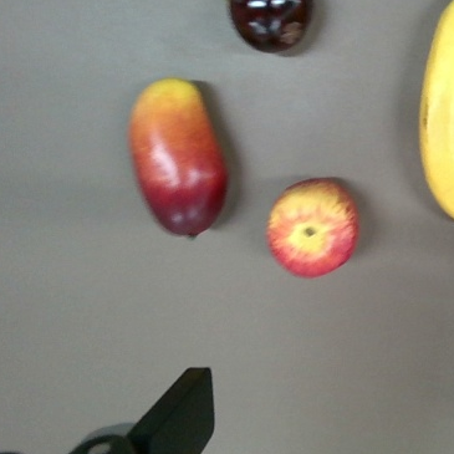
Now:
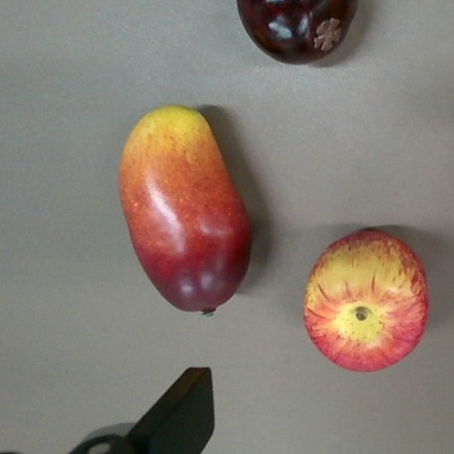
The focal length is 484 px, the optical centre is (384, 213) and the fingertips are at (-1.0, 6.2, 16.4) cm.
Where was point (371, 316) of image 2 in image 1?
[316, 234]
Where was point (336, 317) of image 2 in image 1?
[290, 234]
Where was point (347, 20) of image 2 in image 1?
[306, 24]
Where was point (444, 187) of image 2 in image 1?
[372, 149]
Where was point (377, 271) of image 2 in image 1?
[321, 201]
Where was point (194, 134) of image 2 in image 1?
[189, 99]
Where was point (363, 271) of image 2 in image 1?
[311, 201]
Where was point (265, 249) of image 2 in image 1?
[238, 194]
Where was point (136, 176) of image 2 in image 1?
[143, 127]
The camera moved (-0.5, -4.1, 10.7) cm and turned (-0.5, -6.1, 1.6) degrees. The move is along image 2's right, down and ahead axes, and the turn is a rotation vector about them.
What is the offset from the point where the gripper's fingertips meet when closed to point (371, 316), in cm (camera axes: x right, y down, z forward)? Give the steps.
Match in image 1: (316, 234)
Lens distortion: small
Without the rotation = (316, 234) rotated by (0.5, 6.1, -1.6) degrees = (369, 231)
Parallax in y = 231 - 316 = -85 px
Pixels from centre = 231 - 213 = 18 px
Depth = (focal length × move down - pixels from centre × move ahead) / parallax = (484 × (-4.1) - 18 × 10.7) / (-85) = (-1984.4 - 192.6) / (-85) = -2177 / (-85) = 25.6 cm
Right of the camera = (x - centre x) × depth / focal length = (371 - 384) × 25.6 / 484 = -0.7 cm
Down from the camera = (y - centre y) × depth / focal length = (316 - 213) × 25.6 / 484 = 5.4 cm
From the fingertips = (right, down, depth) - fingertips = (-0.7, 5.4, 25.6) - (-1.0, 6.2, 16.4) = (0.3, -0.8, 9.2) cm
Is that point where the fingertips would close? no
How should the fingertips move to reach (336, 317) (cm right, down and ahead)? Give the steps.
Match in image 1: (290, 234)
Lens distortion: small
Without the rotation = (290, 234) rotated by (0.5, 6.1, -1.6) degrees = (343, 231)
Parallax in y = 231 - 317 = -86 px
Pixels from centre = 231 - 213 = 18 px
Depth = (focal length × move down - pixels from centre × move ahead) / parallax = (484 × (-4.1) - 18 × 10.7) / (-86) = (-1984.4 - 192.6) / (-86) = -2177 / (-86) = 25.3 cm
Right of the camera = (x - centre x) × depth / focal length = (336 - 384) × 25.3 / 484 = -2.5 cm
Down from the camera = (y - centre y) × depth / focal length = (317 - 213) × 25.3 / 484 = 5.4 cm
From the fingertips = (right, down, depth) - fingertips = (-2.5, 5.4, 25.3) - (-1.0, 6.2, 16.4) = (-1.5, -0.8, 8.9) cm
Is that point where the fingertips would close? no
